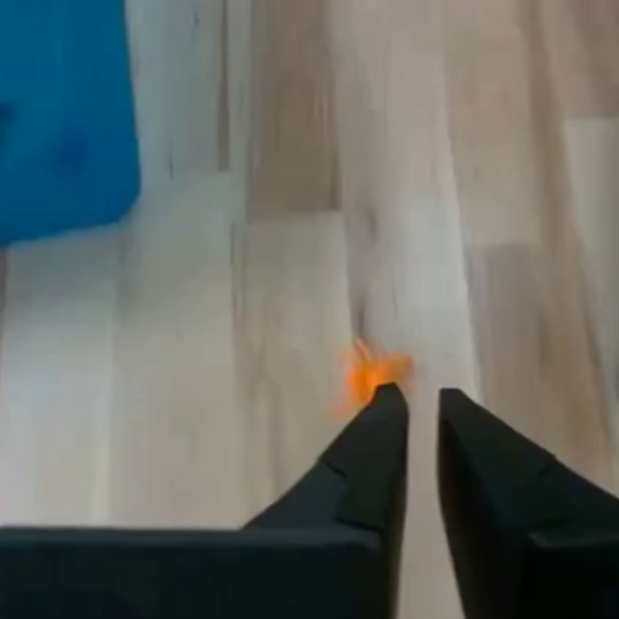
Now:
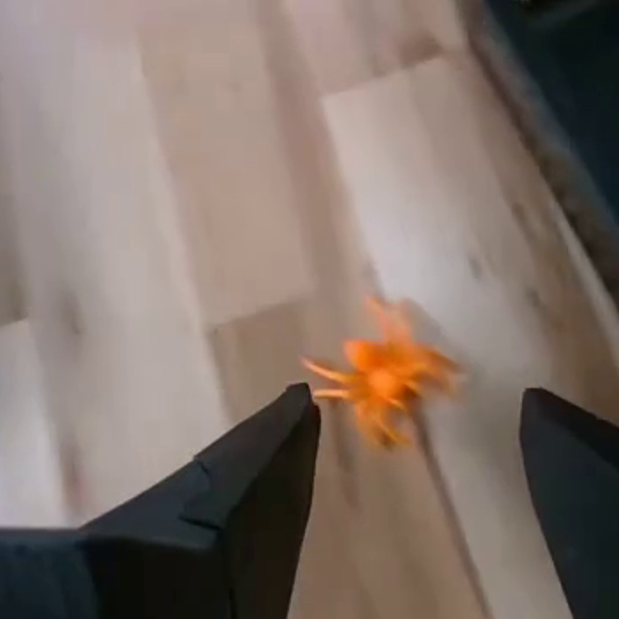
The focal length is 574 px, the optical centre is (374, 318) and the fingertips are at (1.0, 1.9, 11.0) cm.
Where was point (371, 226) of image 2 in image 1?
[584, 218]
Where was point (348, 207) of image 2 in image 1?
[570, 201]
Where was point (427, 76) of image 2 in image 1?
out of view
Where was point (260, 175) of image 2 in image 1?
[514, 161]
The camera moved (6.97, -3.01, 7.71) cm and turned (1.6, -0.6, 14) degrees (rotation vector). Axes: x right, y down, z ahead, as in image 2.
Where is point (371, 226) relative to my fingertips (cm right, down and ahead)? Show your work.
Match in image 1: (584, 218)
Lens distortion: small
Corrected for the turn = (584, 218) rotated by (-1.6, 0.6, -14) degrees = (561, 186)
Shift in x = 561 - 371 = 190 px
Pixels from centre = 561 - 374 = 187 px
Depth = (focal length · move right - pixels from centre · move ahead) / shift = (574 · 6.97 - 187 · 7.71) / 190 = (4000.78 - 1441.77) / 190 = 2559.01 / 190 = 13.5 cm
Right of the camera = (x - centre x) · depth / focal length = (371 - 374) · 13.5 / 574 = -0.1 cm
Down from the camera = (y - centre y) · depth / focal length = (226 - 318) · 13.5 / 574 = -2.2 cm
Offset = (right, down, depth) - fingertips = (-0.1, -2.2, 13.5) - (1.0, 1.9, 11.0) = (-1.1, -4.1, 2.5) cm
Between the fingers? no
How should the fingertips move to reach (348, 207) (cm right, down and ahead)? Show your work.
Match in image 1: (570, 201)
Lens distortion: small
Corrected for the turn = (570, 201) rotated by (-1.6, 0.6, -14) degrees = (543, 173)
Shift in x = 543 - 348 = 195 px
Pixels from centre = 543 - 374 = 169 px
Depth = (focal length · move right - pixels from centre · move ahead) / shift = (574 · 6.97 - 169 · 7.71) / 195 = (4000.78 - 1302.99) / 195 = 2697.79 / 195 = 13.8 cm
Right of the camera = (x - centre x) · depth / focal length = (348 - 374) · 13.8 / 574 = -0.6 cm
Down from the camera = (y - centre y) · depth / focal length = (207 - 318) · 13.8 / 574 = -2.7 cm
Offset = (right, down, depth) - fingertips = (-0.6, -2.7, 13.8) - (1.0, 1.9, 11.0) = (-1.6, -4.6, 2.8) cm
Between the fingers? no
